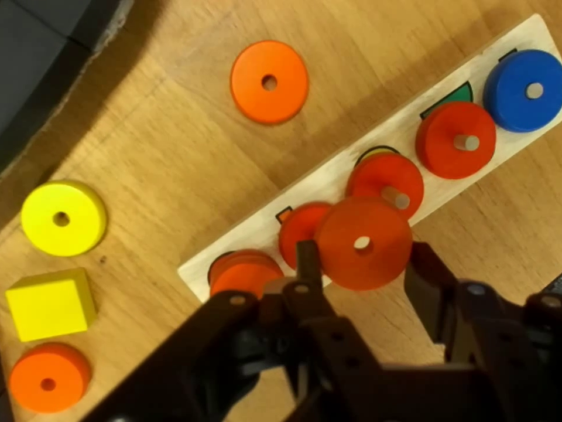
* **the yellow disc at x=64, y=218 to the blue disc at x=530, y=68 straight line (inches):** 9
